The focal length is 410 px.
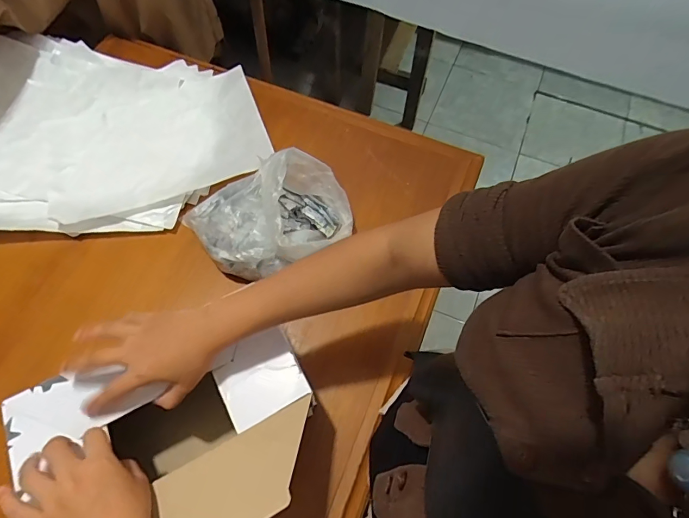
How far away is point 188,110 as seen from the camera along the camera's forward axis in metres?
0.709

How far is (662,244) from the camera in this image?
19.8 cm

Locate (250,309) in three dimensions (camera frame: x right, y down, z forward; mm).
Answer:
(-91, 49, 402)

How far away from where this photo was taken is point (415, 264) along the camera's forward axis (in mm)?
366

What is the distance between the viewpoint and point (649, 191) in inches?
8.41

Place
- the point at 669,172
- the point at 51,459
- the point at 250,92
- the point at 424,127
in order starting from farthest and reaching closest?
1. the point at 424,127
2. the point at 250,92
3. the point at 51,459
4. the point at 669,172

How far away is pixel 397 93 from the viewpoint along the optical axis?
5.238ft

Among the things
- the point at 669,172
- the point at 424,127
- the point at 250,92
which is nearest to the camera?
the point at 669,172

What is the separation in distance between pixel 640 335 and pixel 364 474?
0.421m

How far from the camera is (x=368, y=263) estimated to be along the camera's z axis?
385 mm

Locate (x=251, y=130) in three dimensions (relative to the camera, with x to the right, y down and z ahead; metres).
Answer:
(-0.154, -0.212, 0.683)

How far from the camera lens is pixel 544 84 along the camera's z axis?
5.589 ft

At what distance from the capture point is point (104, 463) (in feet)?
1.160

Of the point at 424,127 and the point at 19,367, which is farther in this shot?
the point at 424,127

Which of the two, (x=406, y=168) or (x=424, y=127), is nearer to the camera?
(x=406, y=168)

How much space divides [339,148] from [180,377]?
478 mm

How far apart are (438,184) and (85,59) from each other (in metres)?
0.671

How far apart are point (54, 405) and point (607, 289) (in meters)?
0.498

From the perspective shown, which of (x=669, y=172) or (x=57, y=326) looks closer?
(x=669, y=172)

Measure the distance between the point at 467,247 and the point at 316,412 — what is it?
326mm

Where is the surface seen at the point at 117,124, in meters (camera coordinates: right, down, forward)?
(-0.381, -0.225, 0.695)

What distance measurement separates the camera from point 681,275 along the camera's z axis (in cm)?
18.9

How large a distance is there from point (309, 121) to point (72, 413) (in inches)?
22.27
